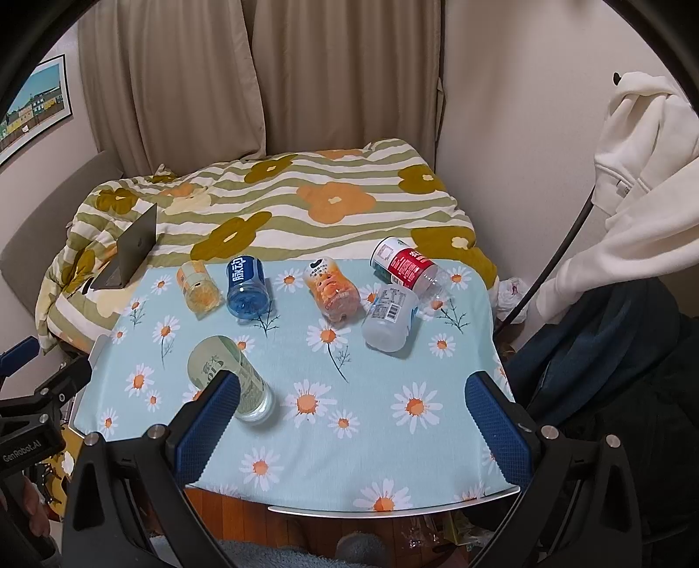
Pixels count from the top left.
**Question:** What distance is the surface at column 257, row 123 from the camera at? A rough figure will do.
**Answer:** That's 1.12 metres.

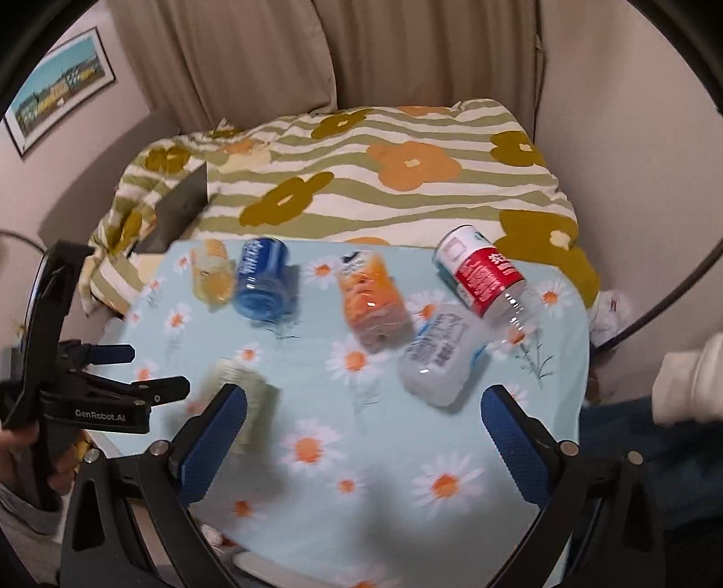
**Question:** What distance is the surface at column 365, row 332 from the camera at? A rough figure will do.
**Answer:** That's 0.26 metres.

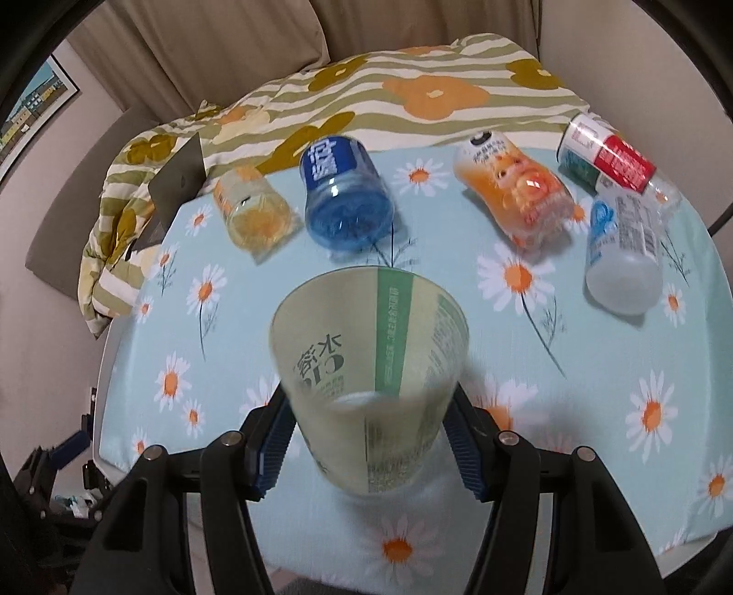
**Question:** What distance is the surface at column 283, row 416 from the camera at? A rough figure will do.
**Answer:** That's 0.09 metres.

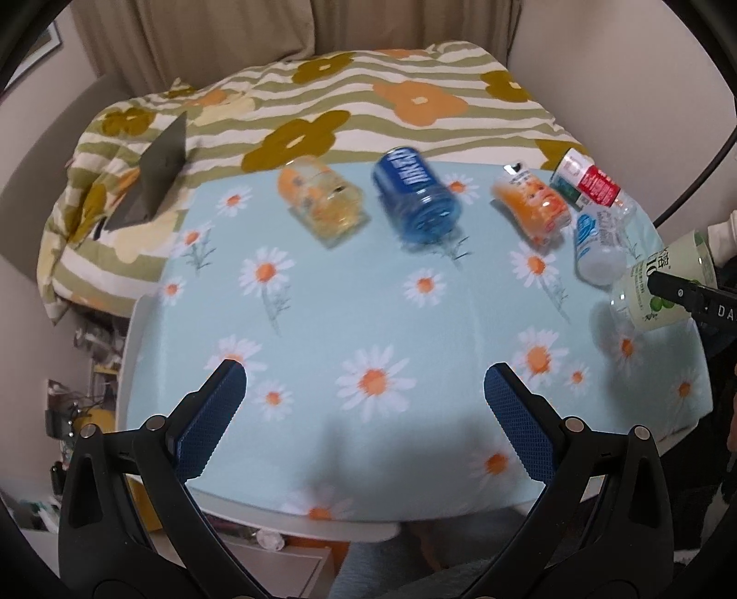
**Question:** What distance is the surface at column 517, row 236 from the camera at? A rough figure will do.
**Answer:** That's 0.28 metres.

